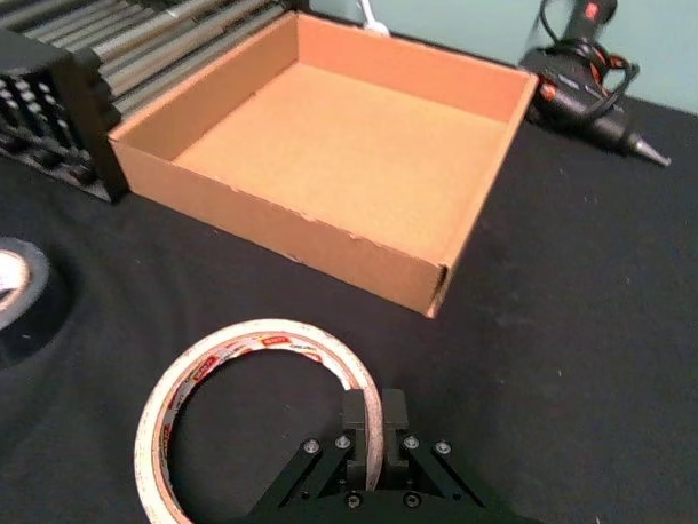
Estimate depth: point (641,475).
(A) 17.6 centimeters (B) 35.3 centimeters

A

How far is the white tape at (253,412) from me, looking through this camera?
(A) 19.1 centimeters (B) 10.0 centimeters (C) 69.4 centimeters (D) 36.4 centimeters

A

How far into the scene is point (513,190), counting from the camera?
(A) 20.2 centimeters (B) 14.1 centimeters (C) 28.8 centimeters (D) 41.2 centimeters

C

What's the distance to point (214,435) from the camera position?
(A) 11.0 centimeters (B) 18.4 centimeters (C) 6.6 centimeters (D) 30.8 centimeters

B

